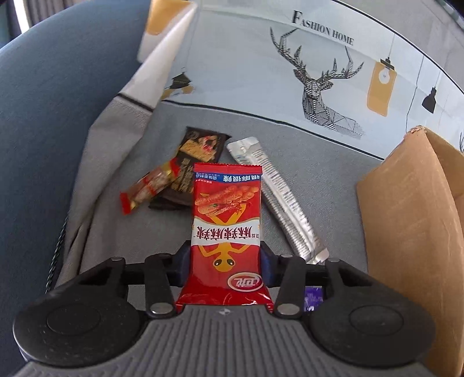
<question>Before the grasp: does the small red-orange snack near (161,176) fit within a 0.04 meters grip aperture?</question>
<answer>yes</answer>
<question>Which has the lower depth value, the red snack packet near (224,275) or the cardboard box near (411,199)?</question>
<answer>red snack packet</answer>
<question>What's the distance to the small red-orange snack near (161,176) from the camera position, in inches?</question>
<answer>7.6</answer>
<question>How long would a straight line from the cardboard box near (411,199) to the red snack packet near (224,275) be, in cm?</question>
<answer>19.1</answer>
